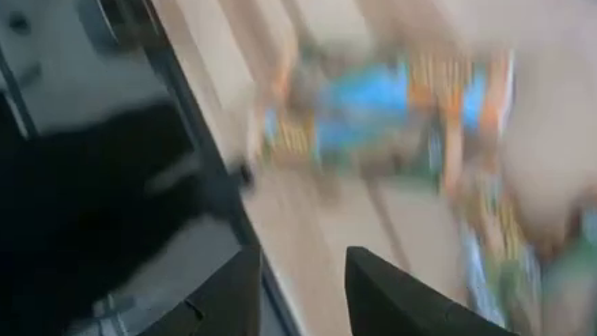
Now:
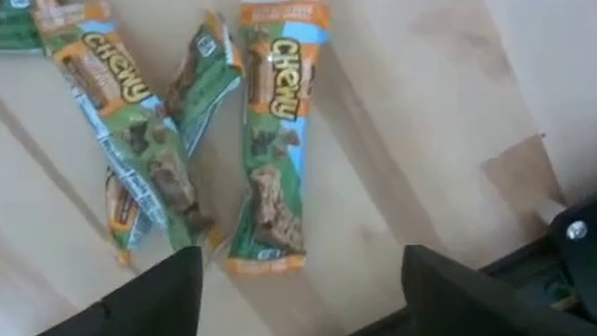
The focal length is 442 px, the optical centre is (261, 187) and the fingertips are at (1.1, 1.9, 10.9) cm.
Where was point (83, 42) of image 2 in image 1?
[485, 208]
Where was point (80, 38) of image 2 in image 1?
[483, 205]
